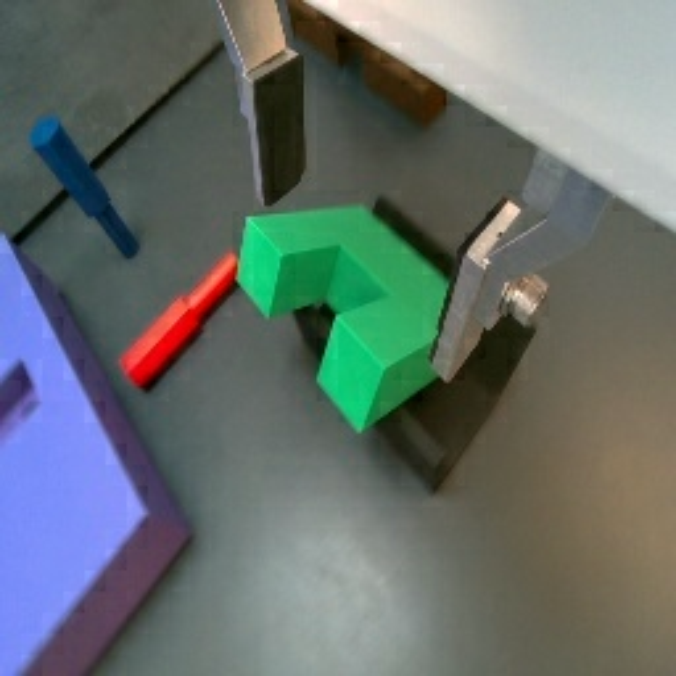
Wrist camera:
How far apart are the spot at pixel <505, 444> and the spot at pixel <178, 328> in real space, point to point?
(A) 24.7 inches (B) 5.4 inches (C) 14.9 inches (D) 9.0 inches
(D) 9.0 inches
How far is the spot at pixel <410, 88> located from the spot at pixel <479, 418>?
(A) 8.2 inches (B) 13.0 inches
(A) 8.2 inches
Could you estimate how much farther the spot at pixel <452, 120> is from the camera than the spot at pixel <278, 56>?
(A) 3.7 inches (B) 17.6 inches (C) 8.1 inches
(C) 8.1 inches
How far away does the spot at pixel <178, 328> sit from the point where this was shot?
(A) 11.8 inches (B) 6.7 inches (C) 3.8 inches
(A) 11.8 inches
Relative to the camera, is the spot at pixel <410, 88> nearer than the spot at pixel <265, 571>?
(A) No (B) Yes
(A) No
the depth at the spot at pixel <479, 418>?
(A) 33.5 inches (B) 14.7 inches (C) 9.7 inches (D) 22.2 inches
(C) 9.7 inches
